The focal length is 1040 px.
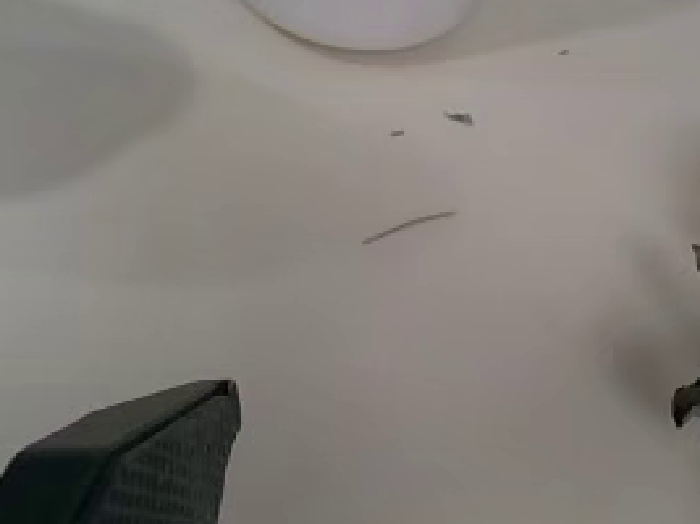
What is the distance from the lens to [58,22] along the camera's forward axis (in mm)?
325

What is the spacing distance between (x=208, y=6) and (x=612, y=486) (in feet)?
0.64

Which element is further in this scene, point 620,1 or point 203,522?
point 620,1

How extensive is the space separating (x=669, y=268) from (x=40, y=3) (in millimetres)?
202

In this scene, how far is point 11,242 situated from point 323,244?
0.08 metres

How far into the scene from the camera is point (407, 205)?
29.0 centimetres

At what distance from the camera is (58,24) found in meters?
0.33

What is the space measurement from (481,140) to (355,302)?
72 mm

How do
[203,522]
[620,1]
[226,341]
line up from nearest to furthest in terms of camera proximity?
[203,522]
[226,341]
[620,1]

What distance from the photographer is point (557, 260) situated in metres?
0.28

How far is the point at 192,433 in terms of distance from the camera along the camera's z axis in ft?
0.30

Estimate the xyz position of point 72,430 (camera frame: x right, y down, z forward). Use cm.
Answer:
(-2.2, 1.4, 8.9)

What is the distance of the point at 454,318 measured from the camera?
0.875 ft

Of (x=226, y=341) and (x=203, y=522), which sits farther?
(x=226, y=341)

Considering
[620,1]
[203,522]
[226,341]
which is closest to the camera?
[203,522]

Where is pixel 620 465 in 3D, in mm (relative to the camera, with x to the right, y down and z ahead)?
(65, 49, 241)

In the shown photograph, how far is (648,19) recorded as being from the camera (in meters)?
0.35

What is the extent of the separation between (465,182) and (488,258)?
0.03 meters

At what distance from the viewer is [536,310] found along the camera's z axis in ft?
0.88

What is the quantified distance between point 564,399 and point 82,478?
191 mm

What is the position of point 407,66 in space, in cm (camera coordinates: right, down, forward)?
(1.8, -6.0, 32.5)

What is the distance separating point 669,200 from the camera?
0.977 ft
